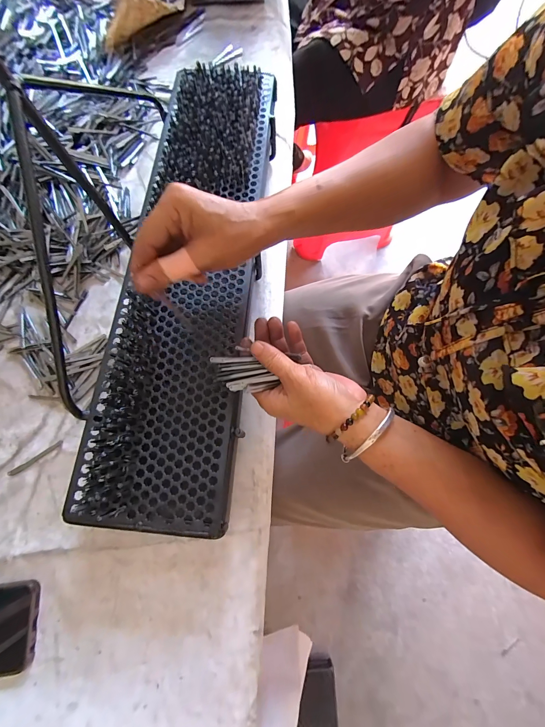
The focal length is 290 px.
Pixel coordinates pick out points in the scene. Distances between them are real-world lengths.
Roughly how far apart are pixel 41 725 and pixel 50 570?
129mm

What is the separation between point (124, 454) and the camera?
27.9cm

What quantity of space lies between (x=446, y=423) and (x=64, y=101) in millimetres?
717

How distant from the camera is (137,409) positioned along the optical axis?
28.8 cm

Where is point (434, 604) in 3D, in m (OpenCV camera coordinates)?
(0.453, 0.675, 0.804)

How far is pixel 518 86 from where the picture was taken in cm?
19.9

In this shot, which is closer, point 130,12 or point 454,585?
point 130,12

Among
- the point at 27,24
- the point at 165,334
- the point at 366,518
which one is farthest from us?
the point at 27,24

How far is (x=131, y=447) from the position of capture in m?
0.280

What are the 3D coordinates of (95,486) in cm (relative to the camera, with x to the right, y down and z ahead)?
(-16.2, 11.3, 26.4)

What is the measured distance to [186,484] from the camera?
269 millimetres

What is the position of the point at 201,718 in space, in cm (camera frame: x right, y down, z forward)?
(-6.6, 33.2, 26.9)

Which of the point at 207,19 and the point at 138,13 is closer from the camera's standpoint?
the point at 138,13

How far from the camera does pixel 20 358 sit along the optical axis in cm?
37.5

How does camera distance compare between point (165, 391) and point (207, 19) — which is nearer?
point (165, 391)

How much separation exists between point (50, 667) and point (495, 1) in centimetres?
121.4

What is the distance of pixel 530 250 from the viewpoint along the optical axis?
0.631 ft

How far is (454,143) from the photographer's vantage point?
25.7 cm

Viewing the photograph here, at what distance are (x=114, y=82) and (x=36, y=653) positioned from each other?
827 millimetres

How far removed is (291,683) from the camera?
1.215 feet

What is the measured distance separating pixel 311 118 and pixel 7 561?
917 mm

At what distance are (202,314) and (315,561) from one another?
2.796ft

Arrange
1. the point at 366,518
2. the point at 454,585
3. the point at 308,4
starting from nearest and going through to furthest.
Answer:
the point at 366,518, the point at 308,4, the point at 454,585
